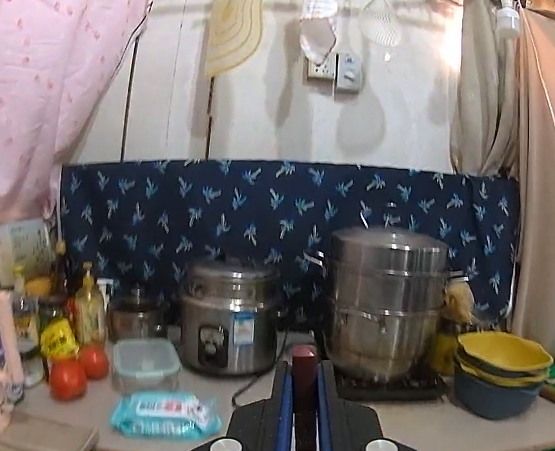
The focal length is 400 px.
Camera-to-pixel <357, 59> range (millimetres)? 1196
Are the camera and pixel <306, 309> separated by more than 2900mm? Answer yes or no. No.
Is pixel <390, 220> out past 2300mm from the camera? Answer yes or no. No.
